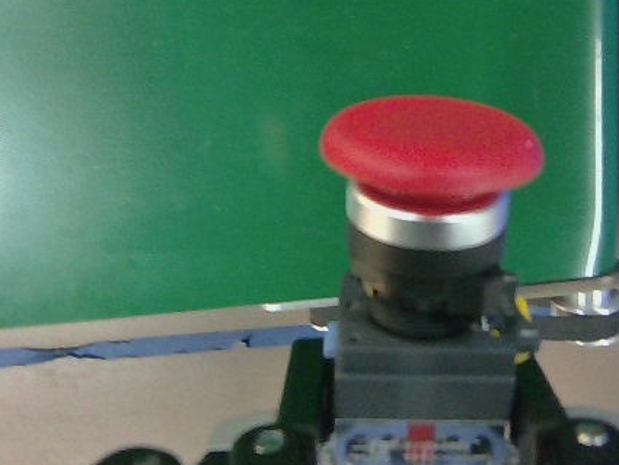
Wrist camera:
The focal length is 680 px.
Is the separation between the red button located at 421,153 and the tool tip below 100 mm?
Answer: Yes.
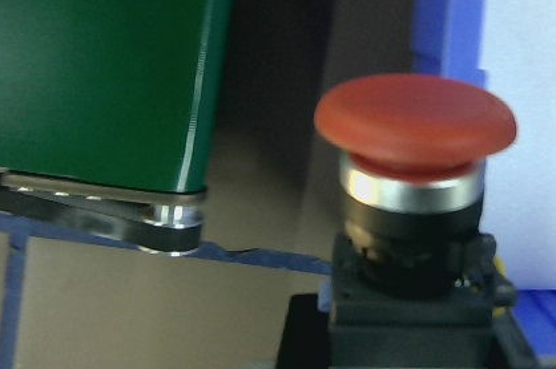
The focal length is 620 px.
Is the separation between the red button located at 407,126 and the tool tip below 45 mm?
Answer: No.
